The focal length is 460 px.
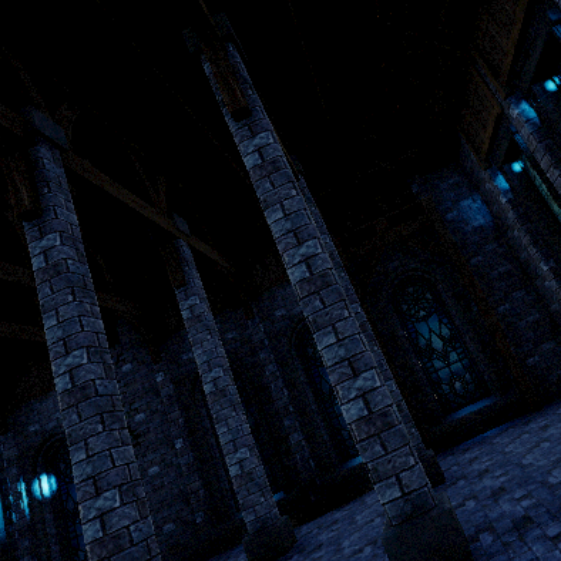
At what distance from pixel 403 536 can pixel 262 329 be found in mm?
9303

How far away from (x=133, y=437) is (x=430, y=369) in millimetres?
8567

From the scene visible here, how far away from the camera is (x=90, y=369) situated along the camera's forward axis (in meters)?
5.80

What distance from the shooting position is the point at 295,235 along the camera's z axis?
212 inches

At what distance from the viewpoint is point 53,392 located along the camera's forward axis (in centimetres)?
1494

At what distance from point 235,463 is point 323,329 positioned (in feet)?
16.7

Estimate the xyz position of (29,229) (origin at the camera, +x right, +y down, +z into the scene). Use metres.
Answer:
(-3.22, -0.69, 6.52)

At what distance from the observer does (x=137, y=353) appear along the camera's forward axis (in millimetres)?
14418

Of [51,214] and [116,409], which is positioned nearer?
[116,409]

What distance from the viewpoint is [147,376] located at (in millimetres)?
14148

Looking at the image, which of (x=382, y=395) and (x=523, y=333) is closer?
(x=382, y=395)

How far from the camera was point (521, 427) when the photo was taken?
9308mm

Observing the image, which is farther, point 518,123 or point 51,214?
point 518,123

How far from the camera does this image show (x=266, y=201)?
5606mm

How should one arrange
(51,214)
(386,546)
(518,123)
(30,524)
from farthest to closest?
(30,524), (518,123), (51,214), (386,546)

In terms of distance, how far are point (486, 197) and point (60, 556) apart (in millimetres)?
15234

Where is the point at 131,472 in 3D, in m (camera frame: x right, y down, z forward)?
(-1.63, 2.16, 5.63)

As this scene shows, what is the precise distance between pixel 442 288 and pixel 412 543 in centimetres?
881

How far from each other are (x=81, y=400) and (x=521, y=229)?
9670 mm

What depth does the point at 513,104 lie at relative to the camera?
7.97 meters

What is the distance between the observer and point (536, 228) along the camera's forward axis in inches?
398

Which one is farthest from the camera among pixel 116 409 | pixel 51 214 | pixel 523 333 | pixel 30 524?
pixel 30 524

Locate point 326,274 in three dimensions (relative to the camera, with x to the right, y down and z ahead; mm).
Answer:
(557, -85, 5169)
